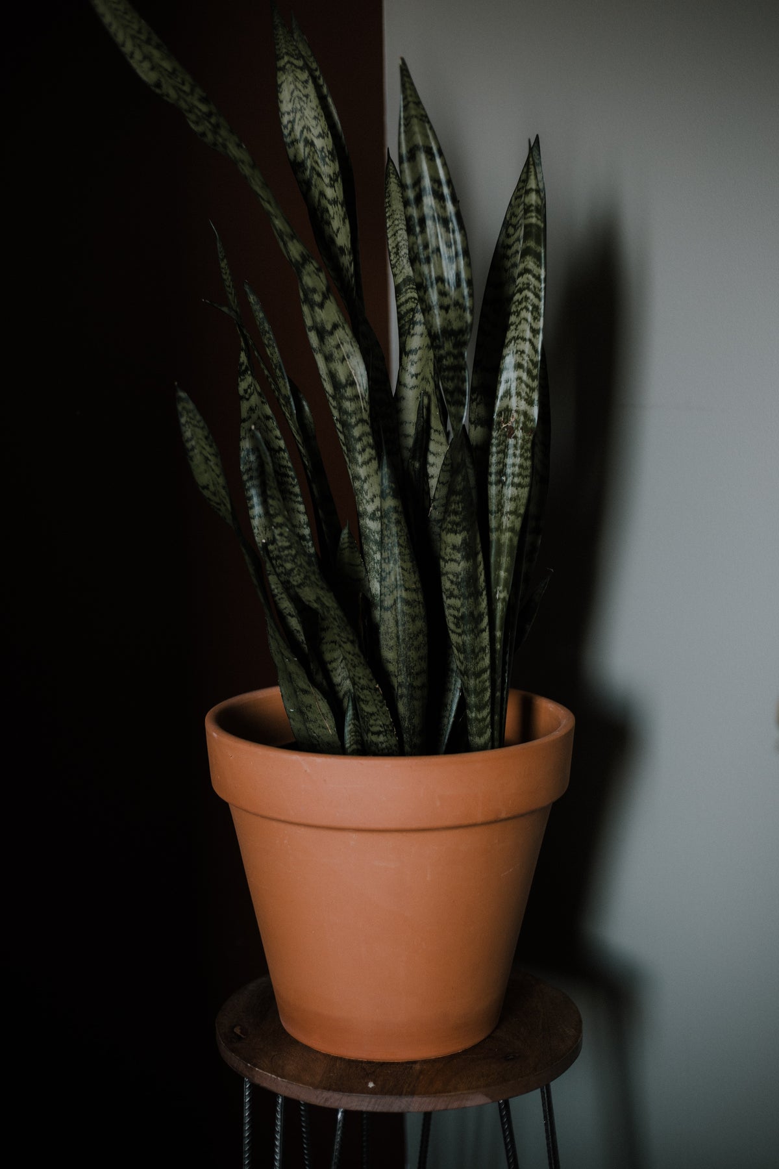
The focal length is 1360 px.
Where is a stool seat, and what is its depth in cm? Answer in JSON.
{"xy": [412, 1082], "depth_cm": 106.8}
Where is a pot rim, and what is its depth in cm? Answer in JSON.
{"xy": [388, 774], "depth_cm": 103.4}
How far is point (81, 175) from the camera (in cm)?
130.7
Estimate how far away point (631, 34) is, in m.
1.362
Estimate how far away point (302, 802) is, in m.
1.054
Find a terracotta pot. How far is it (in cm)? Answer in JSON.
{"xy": [388, 873], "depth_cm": 105.7}
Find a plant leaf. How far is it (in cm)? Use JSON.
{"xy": [515, 427], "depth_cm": 112.5}
